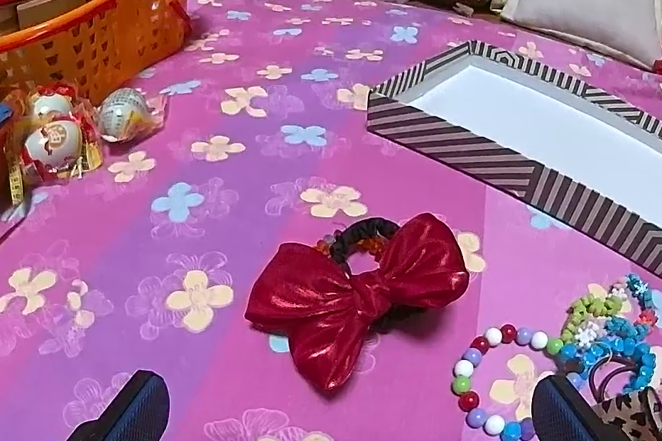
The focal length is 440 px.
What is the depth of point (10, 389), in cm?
18.1
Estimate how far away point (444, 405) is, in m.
0.20
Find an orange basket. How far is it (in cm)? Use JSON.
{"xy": [101, 43], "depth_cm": 36.1}
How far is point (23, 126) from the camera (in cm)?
27.8
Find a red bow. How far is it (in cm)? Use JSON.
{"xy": [302, 297], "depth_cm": 20.7}
